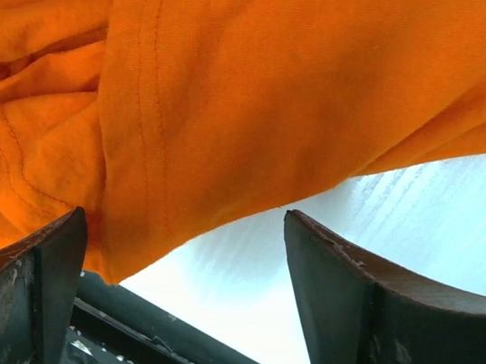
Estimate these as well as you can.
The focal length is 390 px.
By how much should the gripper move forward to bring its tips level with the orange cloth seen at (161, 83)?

1.8cm

